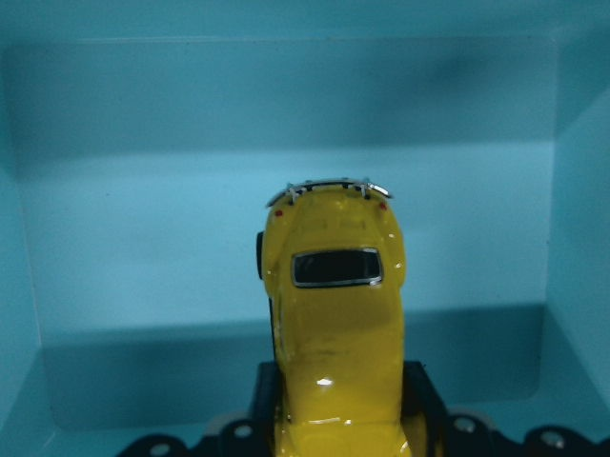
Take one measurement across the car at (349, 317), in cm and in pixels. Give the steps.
True size ≈ 4.3 cm
Opposite edges: (270, 320), (402, 316)
Size in the image = sqrt((402 - 270)^2 + (320 - 316)^2) = 132 px
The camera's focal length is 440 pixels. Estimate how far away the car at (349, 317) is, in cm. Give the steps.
Distance = focal length * true size / size in the image = 440 * 4.3 / 132 = 14.3 cm
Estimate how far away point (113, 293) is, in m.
0.257
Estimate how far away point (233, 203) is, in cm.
25.2
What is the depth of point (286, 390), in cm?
13.8
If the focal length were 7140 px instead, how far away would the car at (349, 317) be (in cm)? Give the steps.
Distance = focal length * true size / size in the image = 7140 * 4.3 / 132 = 232.6 cm
